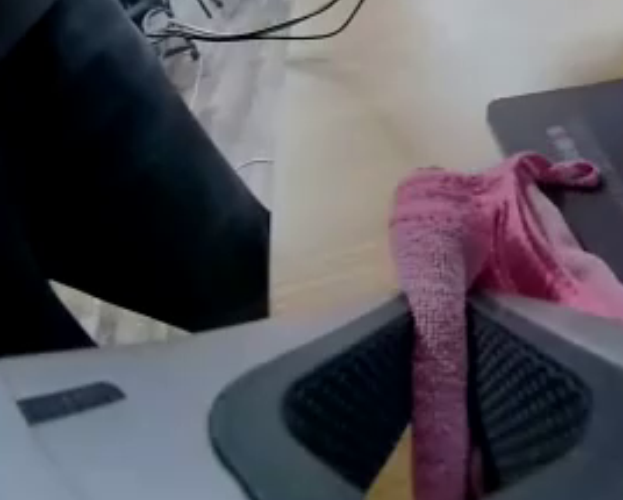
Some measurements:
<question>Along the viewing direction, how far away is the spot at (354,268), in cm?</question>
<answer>It's roughly 14.6 cm from the lens.</answer>
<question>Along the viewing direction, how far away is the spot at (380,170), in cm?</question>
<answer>It's roughly 16.4 cm from the lens.</answer>
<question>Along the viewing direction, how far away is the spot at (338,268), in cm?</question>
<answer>It's roughly 14.9 cm from the lens.</answer>
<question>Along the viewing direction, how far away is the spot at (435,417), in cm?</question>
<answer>It's roughly 9.7 cm from the lens.</answer>
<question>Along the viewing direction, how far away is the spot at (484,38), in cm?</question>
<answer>It's roughly 18.5 cm from the lens.</answer>
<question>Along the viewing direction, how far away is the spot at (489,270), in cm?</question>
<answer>It's roughly 10.2 cm from the lens.</answer>
